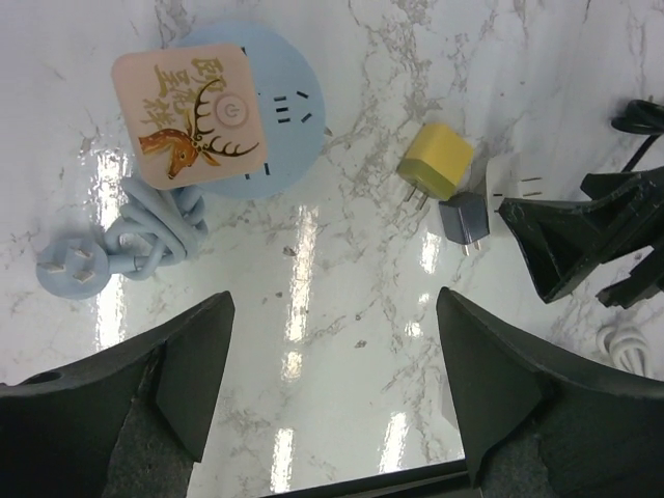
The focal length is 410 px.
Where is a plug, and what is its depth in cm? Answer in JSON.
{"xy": [434, 165], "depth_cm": 29.5}
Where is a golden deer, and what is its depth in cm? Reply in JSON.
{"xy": [185, 145], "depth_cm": 17.7}
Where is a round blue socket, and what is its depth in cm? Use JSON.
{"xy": [292, 104], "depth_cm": 24.7}
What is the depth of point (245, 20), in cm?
25.3
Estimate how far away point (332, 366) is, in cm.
33.8
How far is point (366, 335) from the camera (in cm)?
34.2
